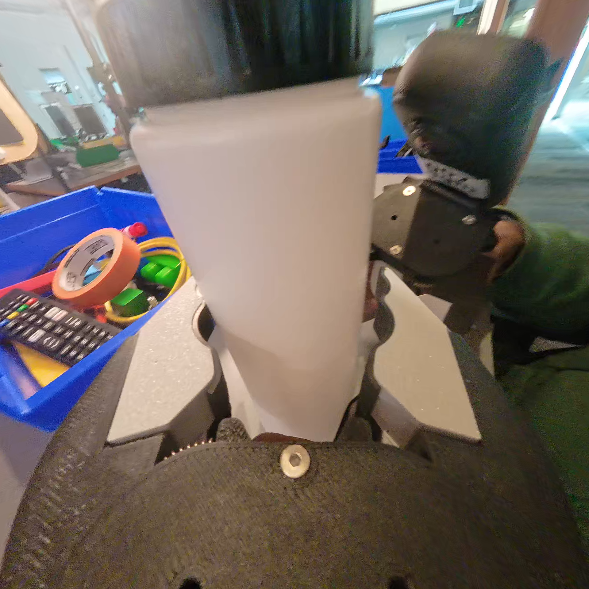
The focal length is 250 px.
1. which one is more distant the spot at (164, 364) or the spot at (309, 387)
Probably the spot at (309, 387).
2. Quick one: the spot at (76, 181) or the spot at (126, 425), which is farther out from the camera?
My answer is the spot at (76, 181).
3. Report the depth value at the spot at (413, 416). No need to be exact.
Estimated at 0.06 m.
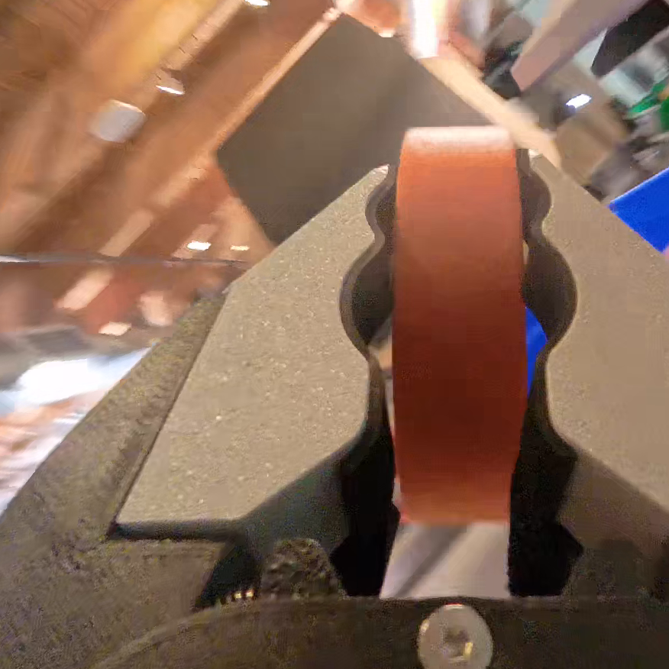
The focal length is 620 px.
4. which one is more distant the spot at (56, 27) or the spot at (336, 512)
Probably the spot at (56, 27).
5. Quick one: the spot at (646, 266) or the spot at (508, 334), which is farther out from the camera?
My answer is the spot at (508, 334).
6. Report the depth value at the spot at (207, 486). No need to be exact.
Estimated at 0.07 m.
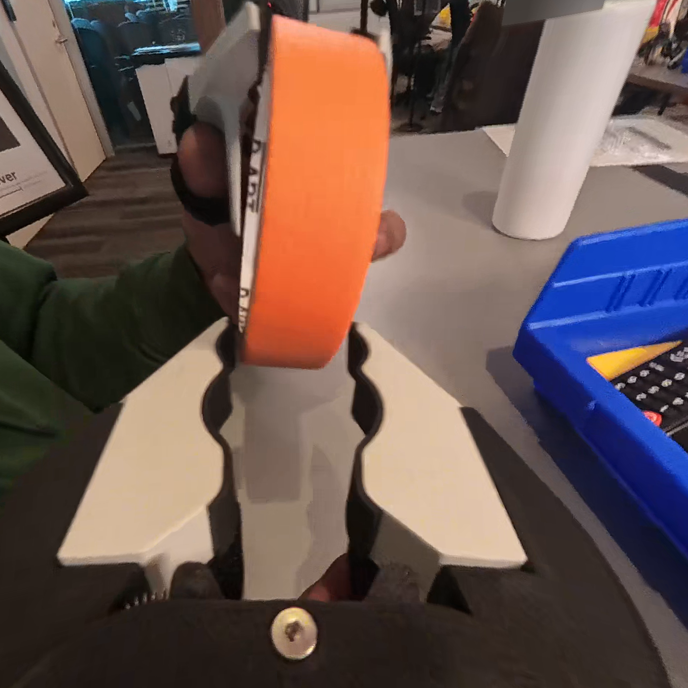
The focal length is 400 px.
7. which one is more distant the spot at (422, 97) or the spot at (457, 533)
Probably the spot at (422, 97).
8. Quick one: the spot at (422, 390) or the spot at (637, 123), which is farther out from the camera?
My answer is the spot at (637, 123).
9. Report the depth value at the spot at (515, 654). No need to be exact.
Estimated at 0.05 m.
